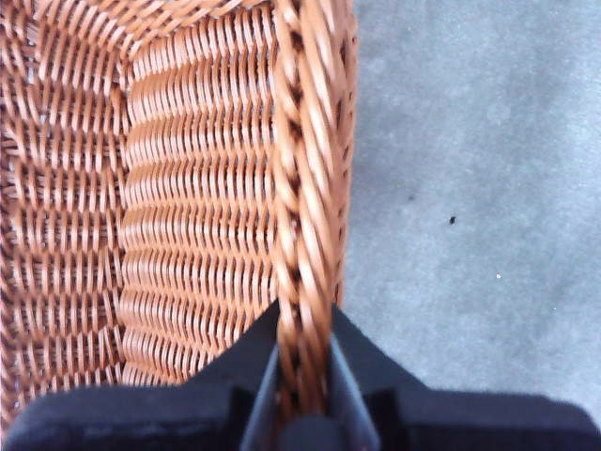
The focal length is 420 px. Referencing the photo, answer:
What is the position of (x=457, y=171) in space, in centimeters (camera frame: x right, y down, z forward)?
(7.8, -2.8, 22.2)

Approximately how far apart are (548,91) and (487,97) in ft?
0.091

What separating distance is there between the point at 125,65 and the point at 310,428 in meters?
0.213

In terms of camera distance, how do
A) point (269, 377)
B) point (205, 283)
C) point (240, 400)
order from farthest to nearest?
point (205, 283) → point (269, 377) → point (240, 400)

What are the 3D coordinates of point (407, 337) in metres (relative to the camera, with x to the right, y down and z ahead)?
(0.051, 0.059, 0.219)

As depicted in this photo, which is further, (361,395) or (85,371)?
(85,371)

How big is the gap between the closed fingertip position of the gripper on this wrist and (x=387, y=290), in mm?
103

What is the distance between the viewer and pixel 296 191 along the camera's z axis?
9.5cm

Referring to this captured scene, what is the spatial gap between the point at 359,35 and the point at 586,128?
0.134 meters

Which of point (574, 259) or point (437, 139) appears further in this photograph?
point (437, 139)

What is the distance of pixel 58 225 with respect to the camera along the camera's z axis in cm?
21.3

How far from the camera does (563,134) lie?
0.205 m

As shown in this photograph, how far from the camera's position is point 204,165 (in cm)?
19.0

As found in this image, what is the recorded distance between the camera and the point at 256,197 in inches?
6.64

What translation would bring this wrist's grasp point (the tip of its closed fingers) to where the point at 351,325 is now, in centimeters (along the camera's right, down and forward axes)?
(1.1, 0.0, -2.5)

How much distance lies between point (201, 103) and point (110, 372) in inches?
5.59

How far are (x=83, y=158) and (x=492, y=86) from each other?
0.711ft

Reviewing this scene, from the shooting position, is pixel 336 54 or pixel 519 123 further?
pixel 519 123

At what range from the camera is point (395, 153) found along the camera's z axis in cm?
23.6

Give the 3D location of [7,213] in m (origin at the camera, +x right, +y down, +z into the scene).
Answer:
(-0.140, -0.005, 0.197)

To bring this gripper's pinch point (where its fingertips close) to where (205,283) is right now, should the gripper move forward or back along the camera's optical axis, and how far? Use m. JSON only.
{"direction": "forward", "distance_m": 0.048}

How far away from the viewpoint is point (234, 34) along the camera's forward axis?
0.181 metres

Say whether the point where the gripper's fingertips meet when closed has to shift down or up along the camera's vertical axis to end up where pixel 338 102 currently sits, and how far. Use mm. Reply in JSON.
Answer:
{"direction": "up", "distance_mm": 54}

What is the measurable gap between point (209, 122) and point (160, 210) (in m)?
0.051

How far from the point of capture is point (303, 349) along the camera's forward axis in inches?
3.62

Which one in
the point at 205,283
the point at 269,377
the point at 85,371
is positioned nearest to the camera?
the point at 269,377

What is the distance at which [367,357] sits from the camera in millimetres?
92
